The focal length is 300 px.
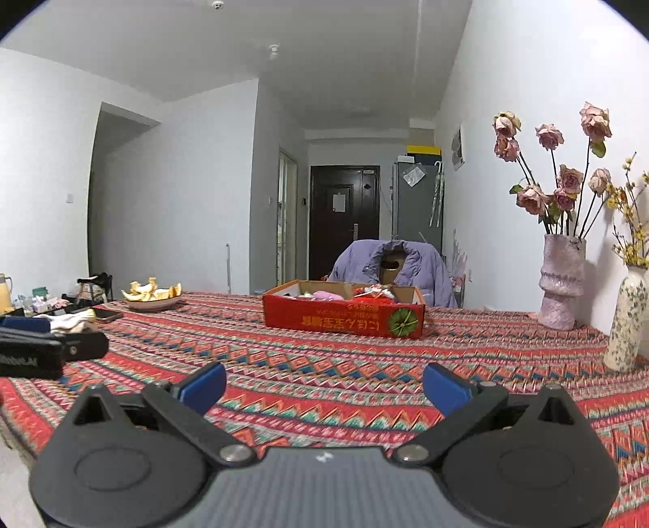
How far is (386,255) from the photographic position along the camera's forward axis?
143.8cm

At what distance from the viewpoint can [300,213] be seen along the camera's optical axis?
4.674m

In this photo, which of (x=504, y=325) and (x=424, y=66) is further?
(x=424, y=66)

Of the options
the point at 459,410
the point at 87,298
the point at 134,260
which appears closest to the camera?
the point at 459,410

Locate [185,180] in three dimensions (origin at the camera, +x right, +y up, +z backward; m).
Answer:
(-1.592, 1.279, -2.989)

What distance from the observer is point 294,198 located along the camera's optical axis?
14.293 ft

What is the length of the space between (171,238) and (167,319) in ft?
9.714

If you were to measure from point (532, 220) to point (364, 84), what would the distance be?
2.764 m

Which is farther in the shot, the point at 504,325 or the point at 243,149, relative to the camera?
the point at 243,149

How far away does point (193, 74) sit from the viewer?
2.351m

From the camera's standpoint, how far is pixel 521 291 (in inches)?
43.10

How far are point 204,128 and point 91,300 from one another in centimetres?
220.0

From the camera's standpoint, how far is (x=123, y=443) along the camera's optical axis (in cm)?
4.9

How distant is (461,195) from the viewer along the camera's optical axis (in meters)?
2.159

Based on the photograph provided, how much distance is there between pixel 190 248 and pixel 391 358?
3.162 m

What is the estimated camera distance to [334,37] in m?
1.905

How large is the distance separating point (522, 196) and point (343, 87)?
3.235 metres

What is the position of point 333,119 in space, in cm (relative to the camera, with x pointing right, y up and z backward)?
(10.6, 259.4, -396.6)

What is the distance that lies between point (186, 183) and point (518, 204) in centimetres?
329.6

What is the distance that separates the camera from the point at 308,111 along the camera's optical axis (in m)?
3.657

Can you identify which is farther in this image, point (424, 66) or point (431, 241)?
point (431, 241)

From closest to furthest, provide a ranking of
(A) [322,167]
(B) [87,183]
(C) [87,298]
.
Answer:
(C) [87,298] < (B) [87,183] < (A) [322,167]

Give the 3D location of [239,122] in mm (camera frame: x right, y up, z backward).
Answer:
(-920, 1834, -2757)
